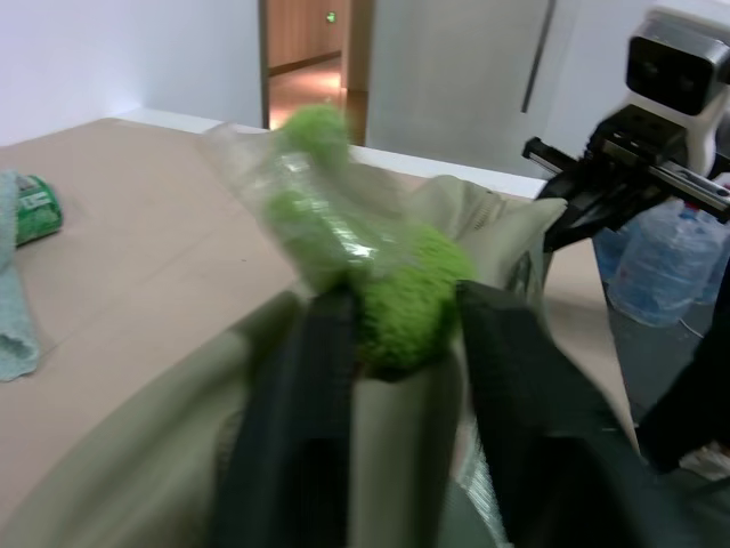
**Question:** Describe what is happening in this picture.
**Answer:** A dark gripper holds a fuzzy item with clear plastic around it above an open fabric bag on a table, while another robot arm holds the bag's edge.

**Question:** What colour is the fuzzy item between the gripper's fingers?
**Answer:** It is bright green.

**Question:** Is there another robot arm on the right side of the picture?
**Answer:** Yes, there is.

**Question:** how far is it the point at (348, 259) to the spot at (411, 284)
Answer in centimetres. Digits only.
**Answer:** 1.6

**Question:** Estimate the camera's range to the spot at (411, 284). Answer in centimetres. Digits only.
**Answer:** 10.0

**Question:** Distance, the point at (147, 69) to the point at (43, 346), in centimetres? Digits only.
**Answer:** 71.4

